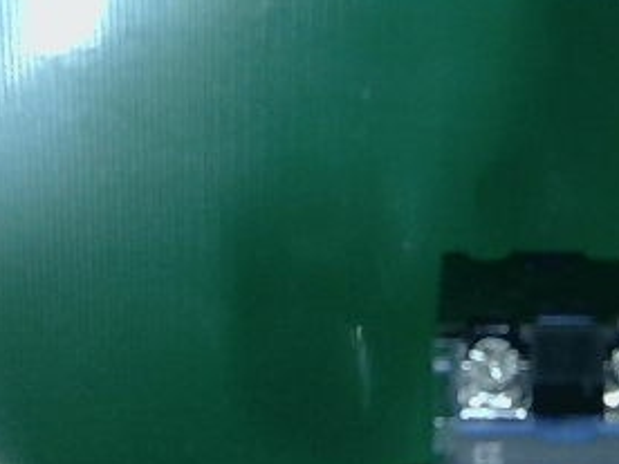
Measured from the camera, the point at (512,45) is 15.9 cm away.
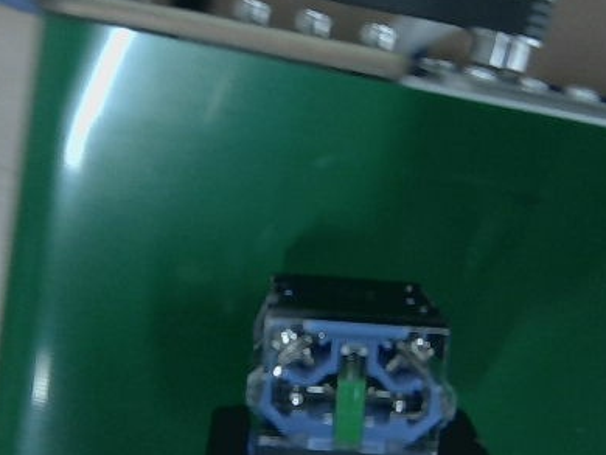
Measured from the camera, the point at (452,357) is 17.4 cm away.
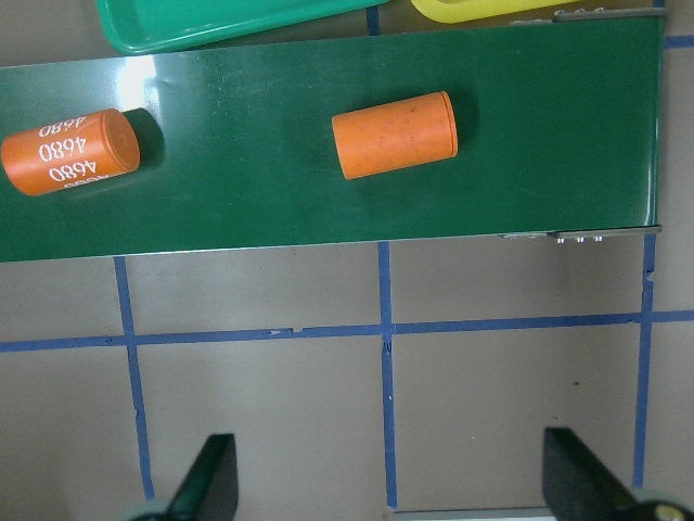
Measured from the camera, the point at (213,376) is 48.9 cm away.
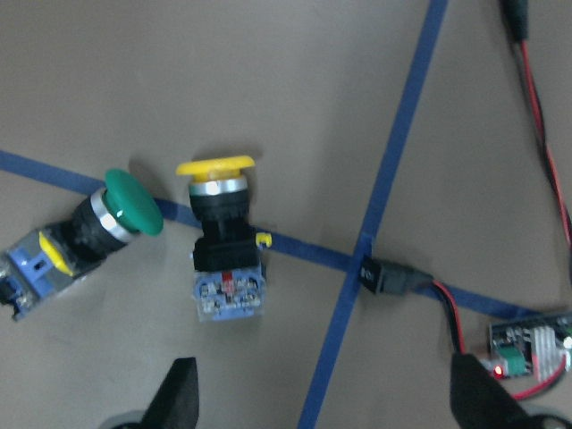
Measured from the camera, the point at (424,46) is 22.7 cm away.
